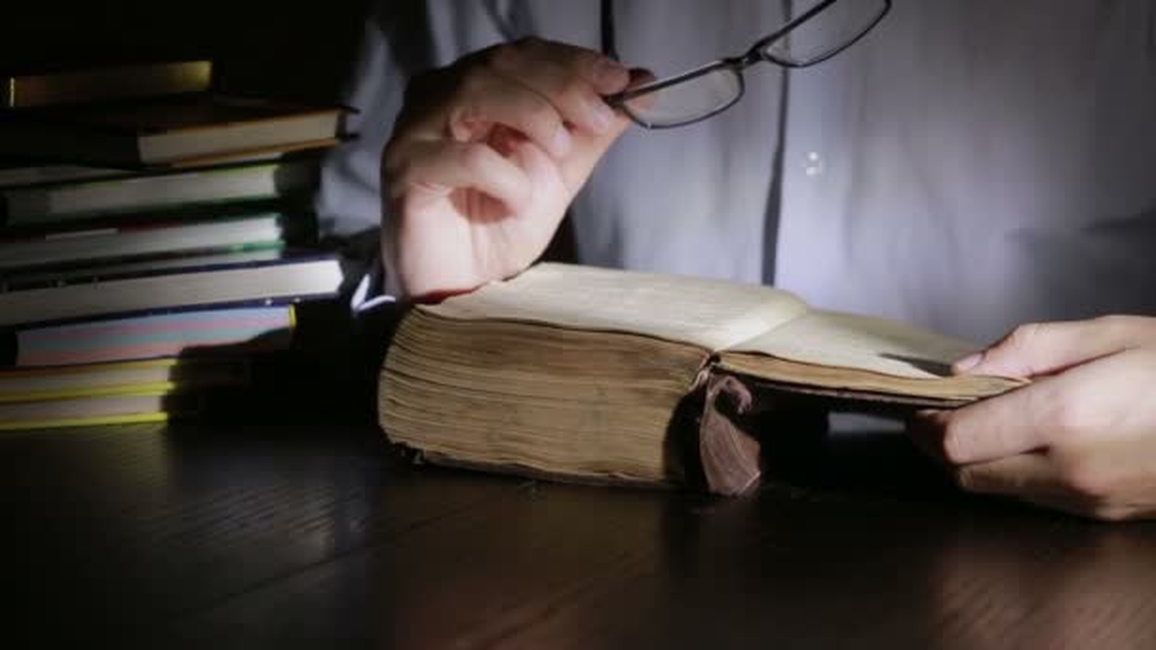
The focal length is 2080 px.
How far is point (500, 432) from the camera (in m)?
0.890
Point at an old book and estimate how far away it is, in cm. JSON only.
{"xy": [635, 373], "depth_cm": 85.5}
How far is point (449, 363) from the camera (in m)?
0.892
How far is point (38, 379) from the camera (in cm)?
104.2
